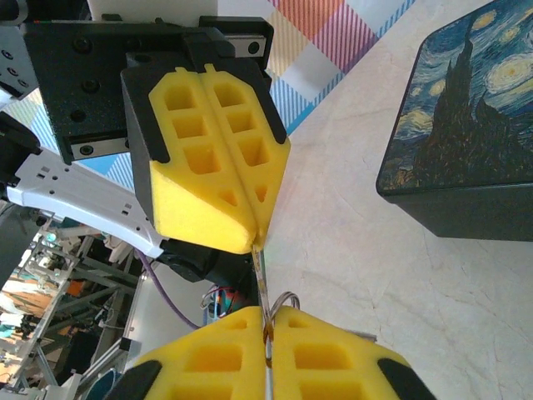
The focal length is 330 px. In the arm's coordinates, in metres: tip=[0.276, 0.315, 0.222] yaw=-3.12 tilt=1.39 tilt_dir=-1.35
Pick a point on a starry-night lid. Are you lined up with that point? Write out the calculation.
Starry-night lid: at (457, 150)
Going straight down, the gripper lands: below the picture
Offset right in the picture ≈ 0.062 m
Offset up in the picture ≈ 0.145 m
Picture right, in the arm's axes = (cos(yaw), sin(yaw)) = (cos(-3.12), sin(-3.12)) = (-1.000, -0.022)
Picture up, in the arm's axes = (-sin(yaw), cos(yaw)) = (0.022, -1.000)
Move = offset right × picture right + offset up × picture up = 0.062 × (-1.000, -0.022) + 0.145 × (0.022, -1.000) = (-0.059, -0.146) m
Target = tip + move = (0.276, 0.315) + (-0.059, -0.146) = (0.217, 0.169) m
Length of the move = √((-0.059)² + (-0.146)²) = 0.157 m
Lined up (within 0.02 m)? 0.157 ≥ 0.02, so no
